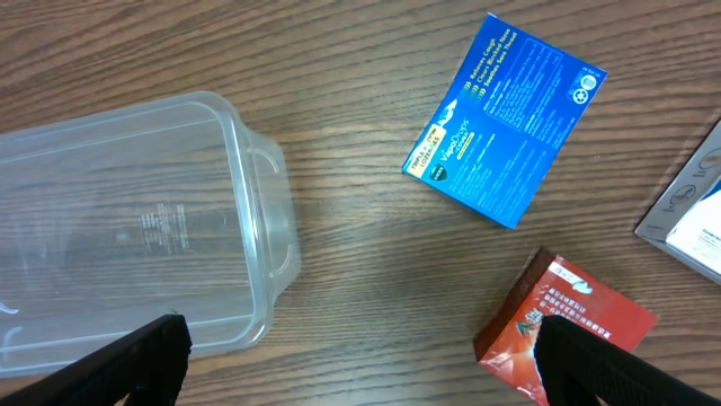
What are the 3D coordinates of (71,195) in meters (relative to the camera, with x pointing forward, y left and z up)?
(0.311, 0.246, 0.005)

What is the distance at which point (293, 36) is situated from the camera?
277mm

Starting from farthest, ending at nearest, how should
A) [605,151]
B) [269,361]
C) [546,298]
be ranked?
[269,361], [605,151], [546,298]

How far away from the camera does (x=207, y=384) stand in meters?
0.299

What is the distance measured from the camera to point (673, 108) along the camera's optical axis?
0.787 feet

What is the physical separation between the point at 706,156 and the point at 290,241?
0.899 feet

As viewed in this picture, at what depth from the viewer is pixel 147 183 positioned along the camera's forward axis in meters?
0.300

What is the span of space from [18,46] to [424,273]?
0.392 m

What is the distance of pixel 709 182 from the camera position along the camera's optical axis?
0.692ft

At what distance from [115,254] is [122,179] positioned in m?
0.063

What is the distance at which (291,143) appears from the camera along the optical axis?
11.07 inches

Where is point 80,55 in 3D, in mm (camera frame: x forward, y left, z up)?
(305, 234, 123)

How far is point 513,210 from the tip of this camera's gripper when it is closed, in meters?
0.172

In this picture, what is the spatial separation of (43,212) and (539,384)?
0.413 m

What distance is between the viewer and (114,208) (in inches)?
12.03

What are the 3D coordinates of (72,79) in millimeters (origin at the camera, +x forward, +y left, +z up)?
(307, 242, 103)

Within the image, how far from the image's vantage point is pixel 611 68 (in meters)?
0.245

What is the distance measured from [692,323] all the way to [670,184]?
0.310 feet

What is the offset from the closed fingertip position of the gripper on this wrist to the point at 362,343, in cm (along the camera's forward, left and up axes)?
(18.3, -0.4, -7.3)

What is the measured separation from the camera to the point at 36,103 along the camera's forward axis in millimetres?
313

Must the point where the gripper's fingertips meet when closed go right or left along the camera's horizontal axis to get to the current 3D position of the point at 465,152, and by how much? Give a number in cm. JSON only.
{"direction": "right", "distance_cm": 6.9}

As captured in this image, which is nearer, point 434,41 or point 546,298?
point 546,298

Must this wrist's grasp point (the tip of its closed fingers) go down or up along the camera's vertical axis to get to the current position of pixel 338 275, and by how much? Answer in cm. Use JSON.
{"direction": "down", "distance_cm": 2.2}

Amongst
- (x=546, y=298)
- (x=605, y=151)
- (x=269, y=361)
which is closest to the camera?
(x=546, y=298)

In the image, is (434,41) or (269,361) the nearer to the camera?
(434,41)

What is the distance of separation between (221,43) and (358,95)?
0.118m

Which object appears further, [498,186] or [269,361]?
[269,361]
